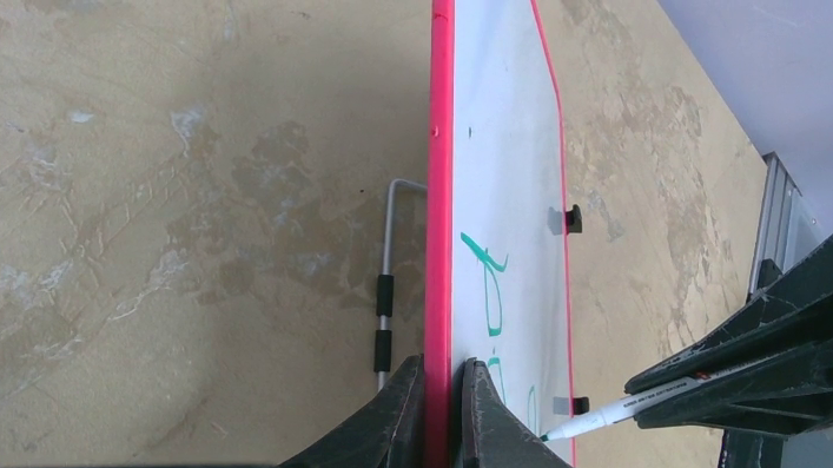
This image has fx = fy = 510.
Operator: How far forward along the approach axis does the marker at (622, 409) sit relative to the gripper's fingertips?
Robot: 35 millimeters
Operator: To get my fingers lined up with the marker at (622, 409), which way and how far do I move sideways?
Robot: 79 millimeters right
